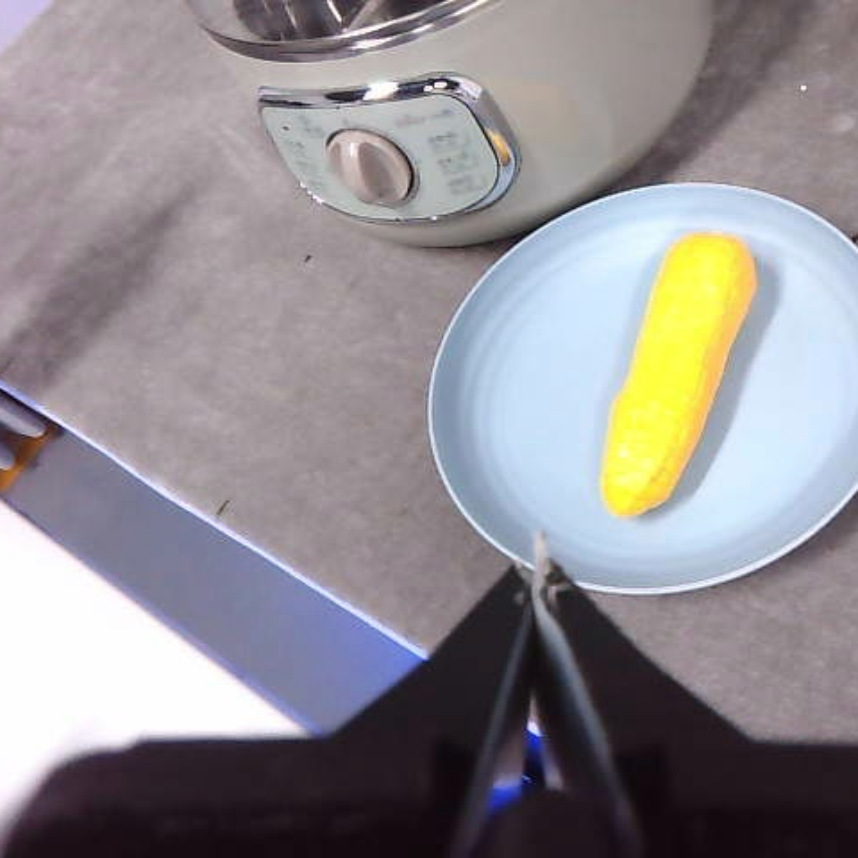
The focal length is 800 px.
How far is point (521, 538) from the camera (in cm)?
33.1
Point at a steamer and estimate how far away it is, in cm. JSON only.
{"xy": [576, 106], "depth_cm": 36.0}
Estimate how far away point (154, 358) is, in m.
0.472
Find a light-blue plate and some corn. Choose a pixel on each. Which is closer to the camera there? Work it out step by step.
Light-blue plate: at (504, 410), depth ≈ 37.4 cm
Corn: at (678, 369), depth ≈ 32.1 cm
Compare the depths: 32.1 < 37.4
Closer: corn
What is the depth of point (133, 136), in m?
0.593
